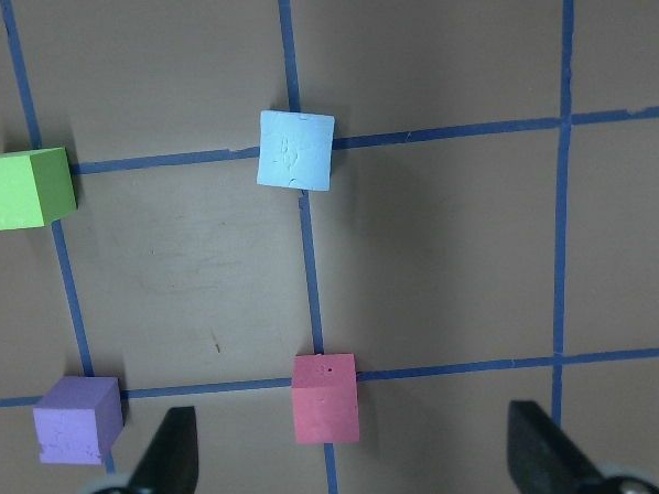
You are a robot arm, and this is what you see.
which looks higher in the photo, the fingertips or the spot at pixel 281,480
the fingertips
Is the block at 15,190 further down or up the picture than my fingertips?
up
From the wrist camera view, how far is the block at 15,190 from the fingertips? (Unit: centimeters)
37.1cm
